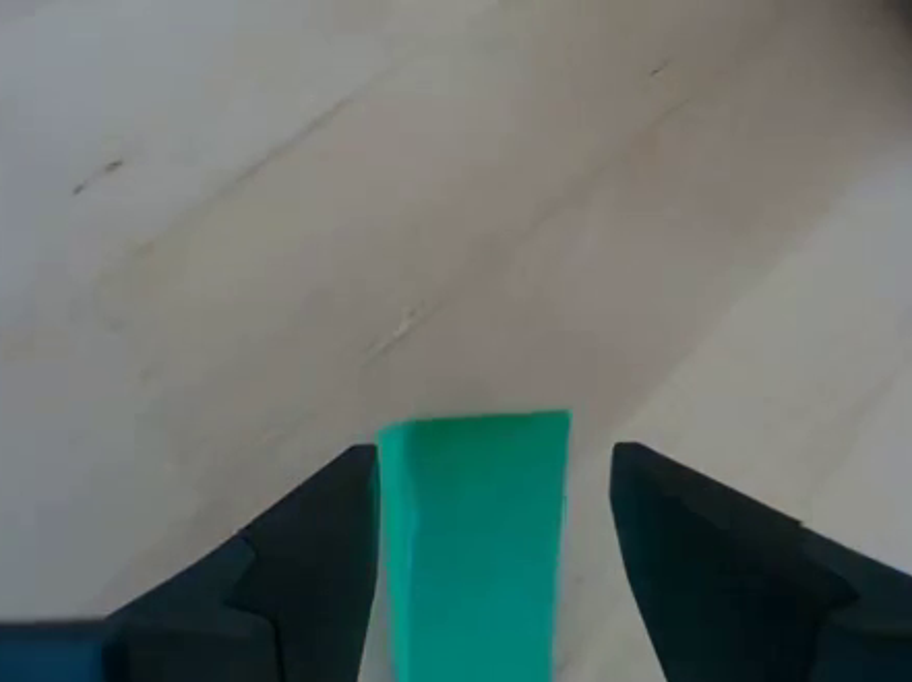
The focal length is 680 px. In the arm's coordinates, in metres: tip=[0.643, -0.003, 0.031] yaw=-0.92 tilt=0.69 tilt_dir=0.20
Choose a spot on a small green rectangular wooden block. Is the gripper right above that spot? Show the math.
Small green rectangular wooden block: at (474, 569)
Where the gripper would land: (459, 491)
Error right in the image ≈ 0.005 m
Error up in the image ≈ -0.014 m
Image right, in the arm's axes = (cos(yaw), sin(yaw)) = (cos(-0.92), sin(-0.92)) = (0.606, -0.796)
Image up, in the arm's axes = (-sin(yaw), cos(yaw)) = (0.796, 0.606)
Move = error right * image right + error up * image up = 0.005 * (0.606, -0.796) + (-0.014) * (0.796, 0.606) = (-0.008, -0.012) m
Target = tip + move = (0.643, -0.003) + (-0.008, -0.012) = (0.635, -0.015) m
Distance to move = sqrt((-0.008)^2 + (-0.012)^2) = 0.014 m
Lined up (within 0.02 m)? 0.014 < 0.02, so yes
